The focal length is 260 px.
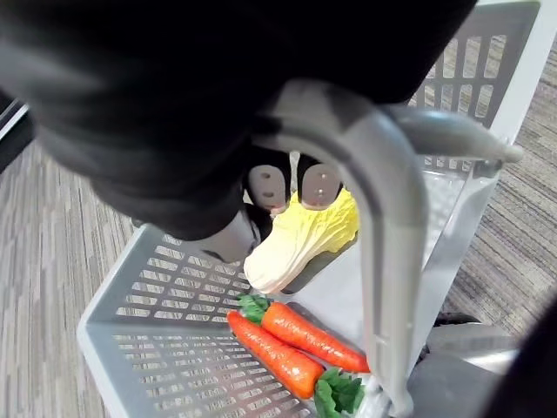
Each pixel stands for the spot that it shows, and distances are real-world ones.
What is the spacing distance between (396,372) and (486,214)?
0.603 metres

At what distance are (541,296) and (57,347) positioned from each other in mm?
1289

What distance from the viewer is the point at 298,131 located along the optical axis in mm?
65

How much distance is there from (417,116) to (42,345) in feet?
4.120

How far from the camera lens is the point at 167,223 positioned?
78mm

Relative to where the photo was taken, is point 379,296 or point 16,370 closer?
point 379,296

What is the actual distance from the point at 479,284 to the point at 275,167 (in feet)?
1.942

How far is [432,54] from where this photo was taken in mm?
60

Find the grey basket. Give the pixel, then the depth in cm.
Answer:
(157, 286), 32.3 cm

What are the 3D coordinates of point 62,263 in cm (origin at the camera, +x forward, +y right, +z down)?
(100.8, -80.5, 17.0)

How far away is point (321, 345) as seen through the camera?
0.304 m

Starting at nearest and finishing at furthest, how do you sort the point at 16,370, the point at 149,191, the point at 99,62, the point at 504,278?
the point at 99,62, the point at 149,191, the point at 504,278, the point at 16,370

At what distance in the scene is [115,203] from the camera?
72mm

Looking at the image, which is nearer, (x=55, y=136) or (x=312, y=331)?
(x=55, y=136)

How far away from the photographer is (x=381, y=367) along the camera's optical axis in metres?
0.106

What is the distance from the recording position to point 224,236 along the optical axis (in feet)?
0.315

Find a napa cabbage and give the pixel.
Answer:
(299, 235)

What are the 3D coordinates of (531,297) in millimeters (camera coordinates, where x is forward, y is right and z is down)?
(462, 464, 139)

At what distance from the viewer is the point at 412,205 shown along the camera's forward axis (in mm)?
62
